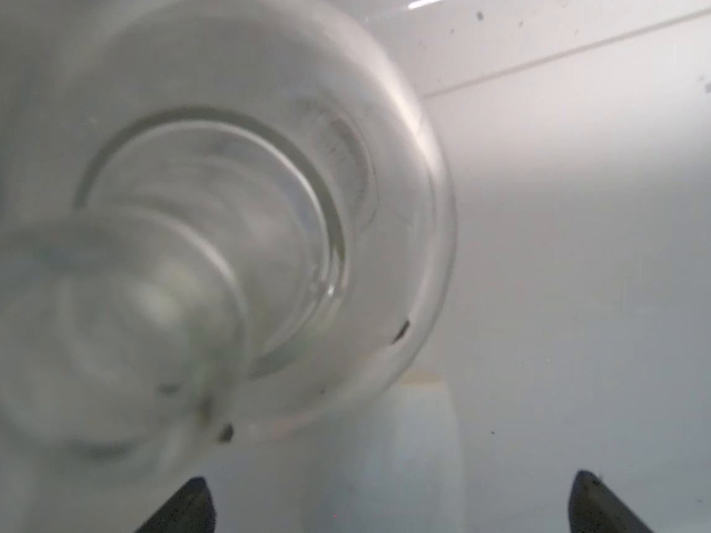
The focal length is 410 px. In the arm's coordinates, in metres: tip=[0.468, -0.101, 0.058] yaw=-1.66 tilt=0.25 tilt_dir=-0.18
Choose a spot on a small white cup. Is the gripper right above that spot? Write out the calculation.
Small white cup: pixel (387, 487)
Where the gripper would land: (380, 399)
Error right in the picture ≈ 0.002 m
Error up in the picture ≈ -0.033 m
Picture right, in the arm's axes = (cos(yaw), sin(yaw)) = (cos(-1.66), sin(-1.66)) = (-0.089, -0.996)
Picture up, in the arm's axes = (-sin(yaw), cos(yaw)) = (0.996, -0.089)
Move = error right * picture right + error up * picture up = 0.002 * (-0.089, -0.996) + (-0.033) * (0.996, -0.089) = (-0.033, 0.001) m
Goal = tip + move = (0.468, -0.101) + (-0.033, 0.001) = (0.435, -0.100) m
Length of the move = sqrt((-0.033)^2 + 0.001^2) = 0.033 m
Lined up (within 0.02 m)? 0.033 >= 0.02, so no
